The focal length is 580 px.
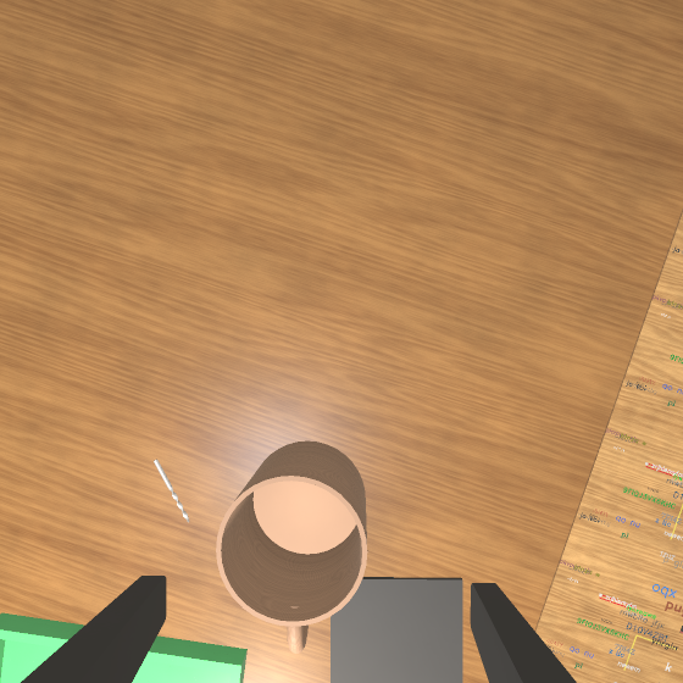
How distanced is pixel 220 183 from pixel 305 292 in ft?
0.351

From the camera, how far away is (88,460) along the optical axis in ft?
1.498

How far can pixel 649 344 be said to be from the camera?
1.228 metres

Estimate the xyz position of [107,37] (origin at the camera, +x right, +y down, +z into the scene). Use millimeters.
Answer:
(-181, -236, 450)

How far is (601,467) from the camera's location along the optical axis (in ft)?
4.057

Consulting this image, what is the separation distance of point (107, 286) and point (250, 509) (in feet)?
0.674

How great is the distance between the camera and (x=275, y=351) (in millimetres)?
450

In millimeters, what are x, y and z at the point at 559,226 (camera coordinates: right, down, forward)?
(166, -88, 441)

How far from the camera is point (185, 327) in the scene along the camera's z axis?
45.2cm

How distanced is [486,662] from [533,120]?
0.403m

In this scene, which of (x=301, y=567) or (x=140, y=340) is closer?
(x=301, y=567)

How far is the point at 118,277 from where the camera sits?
17.83 inches

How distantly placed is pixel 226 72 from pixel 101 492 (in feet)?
1.120

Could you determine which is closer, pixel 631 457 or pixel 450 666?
pixel 450 666

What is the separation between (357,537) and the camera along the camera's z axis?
410 mm

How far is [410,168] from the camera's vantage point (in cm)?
44.4
